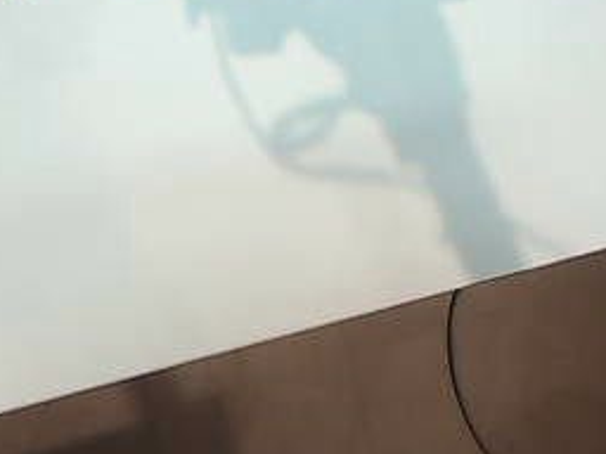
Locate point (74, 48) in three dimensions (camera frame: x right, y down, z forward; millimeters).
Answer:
(-105, -82, 486)

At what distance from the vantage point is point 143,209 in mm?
495

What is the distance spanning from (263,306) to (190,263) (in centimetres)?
4.5

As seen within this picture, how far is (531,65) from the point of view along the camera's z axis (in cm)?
65.9

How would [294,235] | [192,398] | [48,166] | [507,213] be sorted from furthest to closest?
[192,398] → [507,213] → [294,235] → [48,166]

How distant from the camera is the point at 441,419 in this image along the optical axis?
63.05 inches

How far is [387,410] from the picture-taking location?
1546 mm

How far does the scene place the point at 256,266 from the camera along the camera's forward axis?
0.526m

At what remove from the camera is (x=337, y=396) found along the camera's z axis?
1500mm

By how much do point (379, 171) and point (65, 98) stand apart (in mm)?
181

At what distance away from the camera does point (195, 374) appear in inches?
54.36

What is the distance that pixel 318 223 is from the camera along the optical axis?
0.551 m

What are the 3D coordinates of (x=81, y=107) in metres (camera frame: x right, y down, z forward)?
(-0.101, -0.055, 0.485)

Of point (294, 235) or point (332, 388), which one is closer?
point (294, 235)

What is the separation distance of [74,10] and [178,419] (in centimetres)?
93.7

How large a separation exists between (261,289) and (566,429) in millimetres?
1328

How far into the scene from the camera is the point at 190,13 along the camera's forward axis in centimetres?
52.5

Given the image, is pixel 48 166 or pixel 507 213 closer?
pixel 48 166

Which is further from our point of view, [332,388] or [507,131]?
[332,388]

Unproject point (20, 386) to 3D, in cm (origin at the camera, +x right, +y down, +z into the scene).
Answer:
(-11.9, 6.7, 45.1)

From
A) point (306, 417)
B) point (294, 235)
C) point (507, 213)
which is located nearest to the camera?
point (294, 235)

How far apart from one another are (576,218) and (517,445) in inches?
42.68

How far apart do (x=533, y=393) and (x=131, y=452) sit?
2.283 ft
